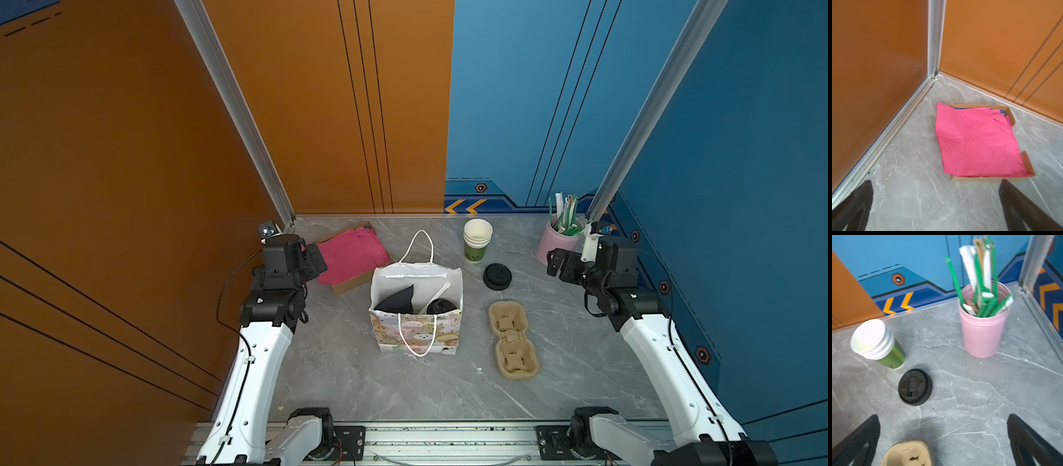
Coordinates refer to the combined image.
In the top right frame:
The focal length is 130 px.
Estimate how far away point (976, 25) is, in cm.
42.1
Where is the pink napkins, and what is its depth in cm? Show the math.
Pixel: (976, 140)
Edges: (984, 105), (985, 181)
Size in pixels = sqrt((985 - 984)^2 + (181 - 105)^2) = 76 px
Real size ≈ 22.2 cm
Depth = focal length * real size / size in pixels = 130 * 22.2 / 76 = 38.0 cm
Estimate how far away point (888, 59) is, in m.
0.341
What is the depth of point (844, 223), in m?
0.065
